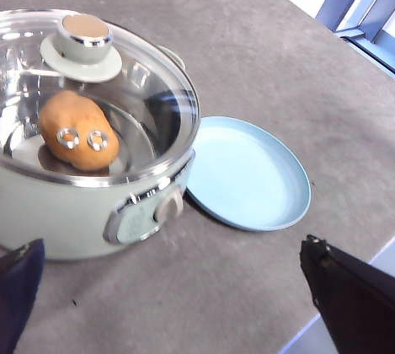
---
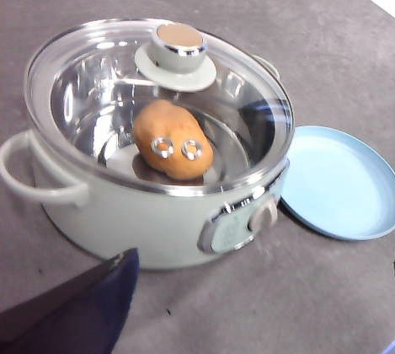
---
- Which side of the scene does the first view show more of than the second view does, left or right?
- right
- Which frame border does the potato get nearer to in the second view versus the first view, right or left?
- right
